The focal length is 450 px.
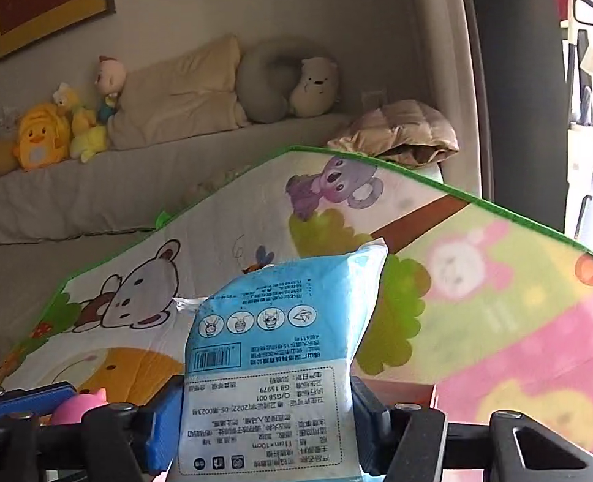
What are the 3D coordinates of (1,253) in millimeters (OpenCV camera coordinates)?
(-1113, 31, 1465)

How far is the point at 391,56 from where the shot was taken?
132.9 cm

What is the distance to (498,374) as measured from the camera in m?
0.428

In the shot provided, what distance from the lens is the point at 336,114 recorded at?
1.342m

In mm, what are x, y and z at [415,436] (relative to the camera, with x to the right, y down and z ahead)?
(23, 37, 78)

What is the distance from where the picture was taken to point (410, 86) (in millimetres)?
1344

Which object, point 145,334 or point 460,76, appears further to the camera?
point 460,76

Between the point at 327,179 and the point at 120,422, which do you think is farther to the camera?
the point at 327,179

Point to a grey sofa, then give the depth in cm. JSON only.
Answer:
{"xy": [43, 231], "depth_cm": 155.6}

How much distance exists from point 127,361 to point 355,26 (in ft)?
3.917

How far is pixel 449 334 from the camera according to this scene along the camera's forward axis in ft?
1.624

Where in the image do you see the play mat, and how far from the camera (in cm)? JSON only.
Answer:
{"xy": [502, 329], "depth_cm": 46.3}

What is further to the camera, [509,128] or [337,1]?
[337,1]

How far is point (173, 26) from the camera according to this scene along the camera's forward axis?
4.694 feet

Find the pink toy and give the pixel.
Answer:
[79,406]

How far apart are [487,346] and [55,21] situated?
184.4 centimetres

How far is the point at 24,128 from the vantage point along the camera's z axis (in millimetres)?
1568

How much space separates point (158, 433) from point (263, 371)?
3.4 cm

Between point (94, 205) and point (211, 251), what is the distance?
0.889 metres

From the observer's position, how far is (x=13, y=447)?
0.065 m
